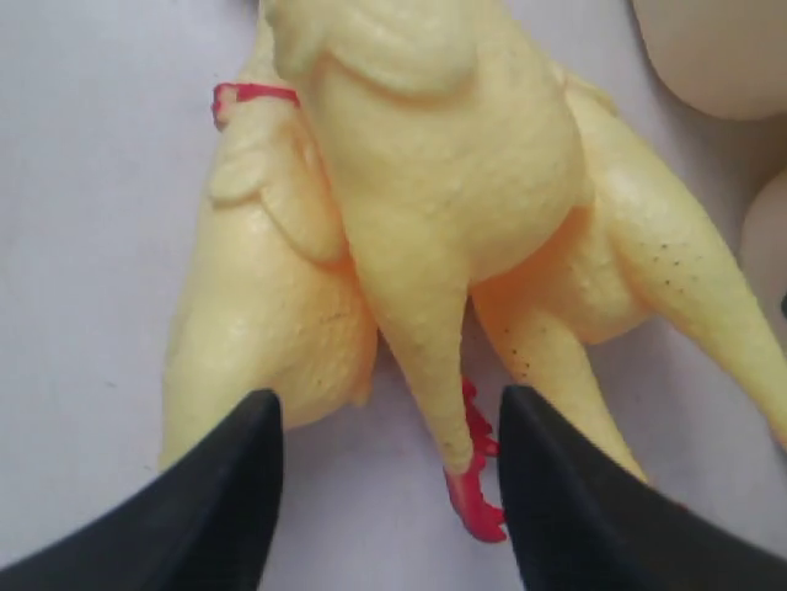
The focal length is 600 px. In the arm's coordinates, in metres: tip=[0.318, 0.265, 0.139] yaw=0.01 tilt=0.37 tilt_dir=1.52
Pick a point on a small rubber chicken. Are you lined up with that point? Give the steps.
Small rubber chicken: at (274, 314)
Where the gripper would land: (377, 362)
Gap right in the image ≈ -0.034 m
Gap up in the image ≈ 0.018 m
Image right, in the arm's axes = (cos(yaw), sin(yaw)) = (cos(0.01), sin(0.01)) = (1.000, 0.010)
Image up, in the arm's axes = (-sin(yaw), cos(yaw)) = (-0.010, 1.000)
Move = gap right × image right + gap up × image up = -0.034 × (1.000, 0.010) + 0.018 × (-0.010, 1.000) = (-0.034, 0.018) m
Goal = tip + move = (0.318, 0.265) + (-0.034, 0.018) = (0.284, 0.283) m
Length of the move = √((-0.034)² + 0.018²) = 0.038 m
Lined up (within 0.02 m)? 0.038 ≥ 0.02, so no
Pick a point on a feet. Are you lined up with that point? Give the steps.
Feet: at (480, 425)
Where the gripper would land: (377, 362)
Gap right in the image ≈ 0.047 m
Gap up in the image ≈ -0.033 m
Image right, in the arm's axes = (cos(yaw), sin(yaw)) = (cos(0.01), sin(0.01)) = (1.000, 0.010)
Image up, in the arm's axes = (-sin(yaw), cos(yaw)) = (-0.010, 1.000)
Move = gap right × image right + gap up × image up = 0.047 × (1.000, 0.010) + (-0.033) × (-0.010, 1.000) = (0.047, -0.033) m
Goal = tip + move = (0.318, 0.265) + (0.047, -0.033) = (0.365, 0.232) m
Length of the move = √(0.047² + (-0.033)²) = 0.057 m
Lined up (within 0.02 m)? 0.057 ≥ 0.02, so no
